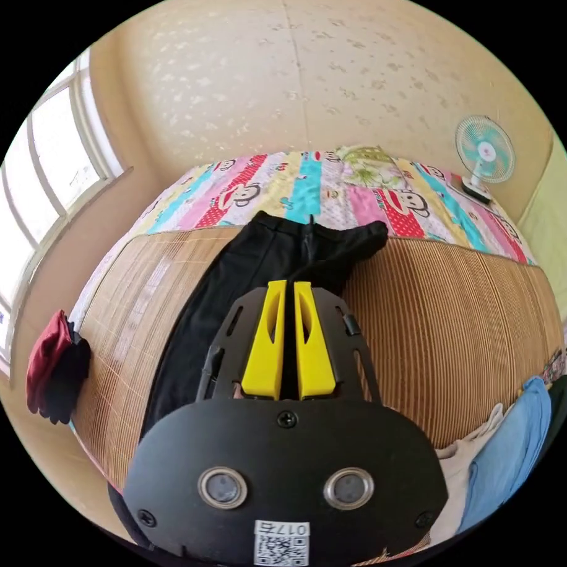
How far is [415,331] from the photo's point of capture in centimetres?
25.3

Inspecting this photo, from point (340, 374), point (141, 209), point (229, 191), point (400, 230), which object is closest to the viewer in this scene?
point (340, 374)

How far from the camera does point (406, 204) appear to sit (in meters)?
0.470

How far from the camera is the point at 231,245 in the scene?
1.336ft

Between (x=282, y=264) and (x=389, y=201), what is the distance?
45.4 cm

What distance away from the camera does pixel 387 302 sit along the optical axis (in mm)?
294

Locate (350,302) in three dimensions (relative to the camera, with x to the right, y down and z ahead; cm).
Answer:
(12.4, 3.5, 30.7)

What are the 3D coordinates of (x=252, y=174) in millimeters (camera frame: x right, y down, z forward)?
(-150, -518, 722)

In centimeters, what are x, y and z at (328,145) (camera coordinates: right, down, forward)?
(25.0, -77.7, 77.8)

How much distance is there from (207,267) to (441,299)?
543 millimetres

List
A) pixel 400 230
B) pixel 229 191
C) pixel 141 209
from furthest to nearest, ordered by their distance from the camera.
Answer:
1. pixel 141 209
2. pixel 229 191
3. pixel 400 230

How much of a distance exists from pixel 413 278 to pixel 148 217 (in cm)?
109.1

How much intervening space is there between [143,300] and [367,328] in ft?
1.770

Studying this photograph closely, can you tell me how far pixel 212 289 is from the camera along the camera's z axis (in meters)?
0.348

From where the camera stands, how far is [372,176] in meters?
0.560

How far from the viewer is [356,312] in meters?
0.294

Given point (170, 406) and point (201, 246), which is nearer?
point (170, 406)

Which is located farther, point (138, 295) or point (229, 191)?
point (229, 191)

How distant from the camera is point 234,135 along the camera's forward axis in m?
0.812

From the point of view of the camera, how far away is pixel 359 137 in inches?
27.16

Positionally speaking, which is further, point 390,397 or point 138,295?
point 138,295

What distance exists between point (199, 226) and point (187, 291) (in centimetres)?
26.5

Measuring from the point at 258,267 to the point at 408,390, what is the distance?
360mm
